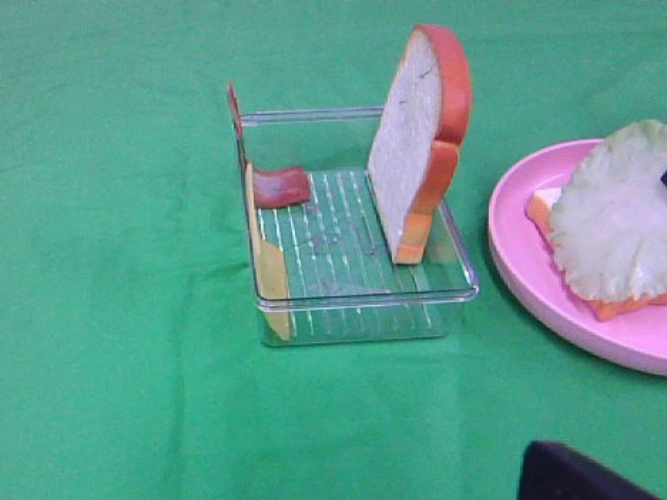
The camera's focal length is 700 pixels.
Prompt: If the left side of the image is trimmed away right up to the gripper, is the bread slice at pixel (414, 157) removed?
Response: No.

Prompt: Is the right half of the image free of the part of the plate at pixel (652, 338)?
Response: No.

